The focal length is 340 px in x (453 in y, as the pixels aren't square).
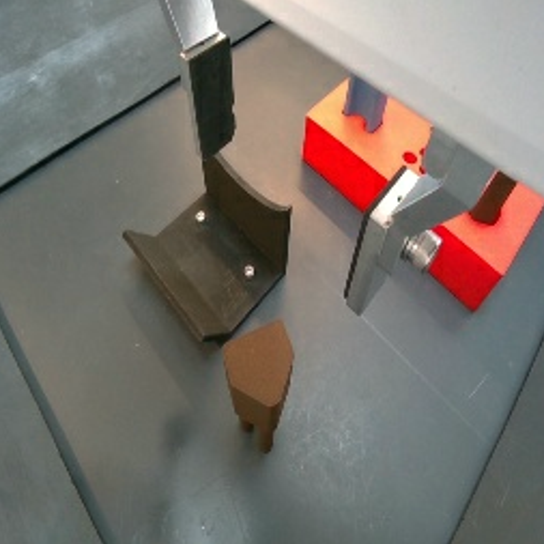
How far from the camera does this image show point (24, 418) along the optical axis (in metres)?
0.256

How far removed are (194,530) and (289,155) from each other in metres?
0.317

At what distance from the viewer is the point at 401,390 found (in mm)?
295

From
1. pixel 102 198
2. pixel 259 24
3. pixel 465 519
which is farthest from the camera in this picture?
pixel 259 24

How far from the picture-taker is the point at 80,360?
0.977 feet

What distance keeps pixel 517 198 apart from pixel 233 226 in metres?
0.283

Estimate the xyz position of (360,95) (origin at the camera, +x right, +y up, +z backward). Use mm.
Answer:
(96, 144, -365)

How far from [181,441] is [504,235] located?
0.317 metres

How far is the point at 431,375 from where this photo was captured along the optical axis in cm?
30.1

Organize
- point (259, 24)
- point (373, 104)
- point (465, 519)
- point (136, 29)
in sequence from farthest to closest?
point (259, 24) → point (136, 29) → point (373, 104) → point (465, 519)

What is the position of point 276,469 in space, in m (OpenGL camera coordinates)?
(0.003, -0.117, -0.264)

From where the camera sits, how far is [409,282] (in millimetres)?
344

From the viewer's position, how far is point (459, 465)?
27.0cm

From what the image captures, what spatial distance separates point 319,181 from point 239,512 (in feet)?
0.908

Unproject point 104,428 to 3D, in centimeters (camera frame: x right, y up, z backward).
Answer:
(-13.9, -9.8, -27.3)

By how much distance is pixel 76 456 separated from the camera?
0.263 m

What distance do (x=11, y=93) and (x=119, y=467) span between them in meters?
0.352

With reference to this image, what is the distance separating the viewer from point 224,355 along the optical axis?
0.197 meters

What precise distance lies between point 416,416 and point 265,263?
6.73 inches

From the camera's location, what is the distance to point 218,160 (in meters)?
0.328

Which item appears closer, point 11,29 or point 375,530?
point 375,530

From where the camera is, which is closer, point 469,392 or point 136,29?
point 469,392

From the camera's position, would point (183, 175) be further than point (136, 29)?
No
